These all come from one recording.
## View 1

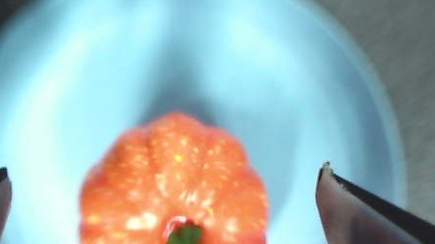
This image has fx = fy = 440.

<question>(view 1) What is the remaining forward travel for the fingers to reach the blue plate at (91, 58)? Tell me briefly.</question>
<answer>It's 98 millimetres.</answer>
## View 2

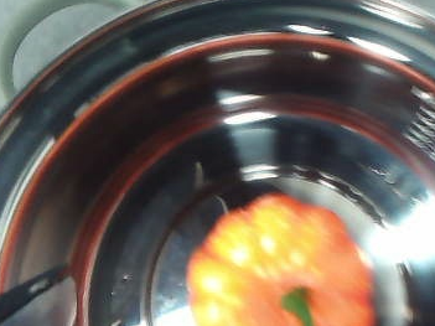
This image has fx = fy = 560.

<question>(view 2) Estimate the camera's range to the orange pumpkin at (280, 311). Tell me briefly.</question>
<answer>The camera is 211 millimetres from the orange pumpkin at (280, 311).</answer>
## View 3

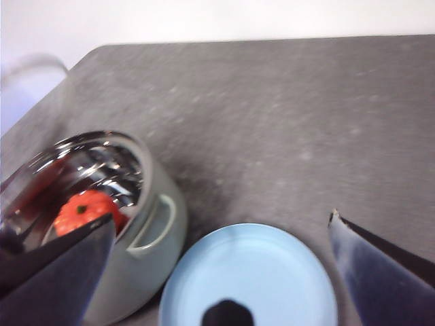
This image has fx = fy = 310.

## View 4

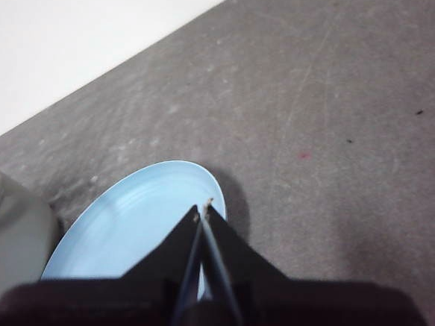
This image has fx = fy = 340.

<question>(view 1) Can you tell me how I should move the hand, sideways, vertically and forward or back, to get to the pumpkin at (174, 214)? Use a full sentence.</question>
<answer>The pumpkin at (174, 214) is 4 millimetres to the right, 27 millimetres down and 19 millimetres forward.</answer>
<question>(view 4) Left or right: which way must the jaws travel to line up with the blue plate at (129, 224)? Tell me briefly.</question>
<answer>I'm going with left.</answer>
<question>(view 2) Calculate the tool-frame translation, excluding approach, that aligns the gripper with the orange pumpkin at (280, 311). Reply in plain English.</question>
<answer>4 millimetres to the right and 53 millimetres down in the tool frame.</answer>
